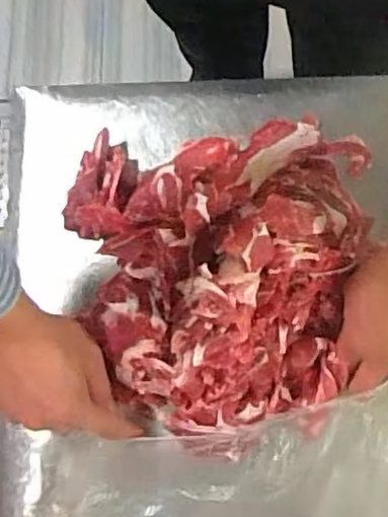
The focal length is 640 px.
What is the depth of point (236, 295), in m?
0.500
